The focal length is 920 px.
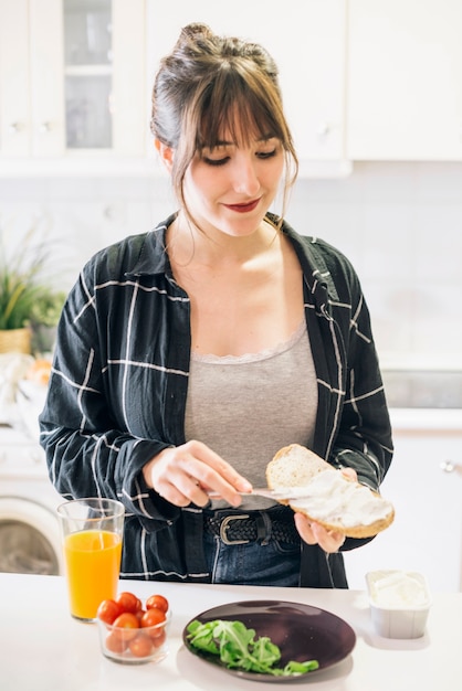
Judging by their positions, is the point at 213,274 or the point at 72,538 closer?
the point at 72,538

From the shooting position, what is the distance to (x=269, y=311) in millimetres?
1504

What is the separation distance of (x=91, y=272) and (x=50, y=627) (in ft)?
1.83

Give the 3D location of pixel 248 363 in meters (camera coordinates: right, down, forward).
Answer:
(0.03, 0.03, 1.43)

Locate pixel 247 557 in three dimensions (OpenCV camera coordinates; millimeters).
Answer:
(24, 319, 1381)

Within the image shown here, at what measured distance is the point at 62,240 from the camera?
3.09 meters

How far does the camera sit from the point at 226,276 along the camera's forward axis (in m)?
1.53

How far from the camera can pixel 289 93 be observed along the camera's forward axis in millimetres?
2578

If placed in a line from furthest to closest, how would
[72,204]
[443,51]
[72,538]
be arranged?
[72,204], [443,51], [72,538]

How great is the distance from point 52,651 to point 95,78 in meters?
1.94

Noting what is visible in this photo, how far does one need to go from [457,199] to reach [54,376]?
1.90m

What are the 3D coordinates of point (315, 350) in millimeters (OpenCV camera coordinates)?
(134, 8, 1454)

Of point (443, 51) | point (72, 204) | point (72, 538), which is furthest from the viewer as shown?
point (72, 204)

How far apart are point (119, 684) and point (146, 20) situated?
204 centimetres

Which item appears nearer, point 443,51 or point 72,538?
point 72,538

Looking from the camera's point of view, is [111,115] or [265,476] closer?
[265,476]

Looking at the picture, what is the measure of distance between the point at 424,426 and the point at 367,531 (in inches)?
52.6

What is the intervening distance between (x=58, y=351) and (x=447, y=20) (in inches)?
65.1

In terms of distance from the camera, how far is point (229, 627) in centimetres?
107

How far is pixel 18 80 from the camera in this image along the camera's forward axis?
105 inches

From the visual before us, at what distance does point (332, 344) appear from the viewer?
1.47m

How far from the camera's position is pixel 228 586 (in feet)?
4.33

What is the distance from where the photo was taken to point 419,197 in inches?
117
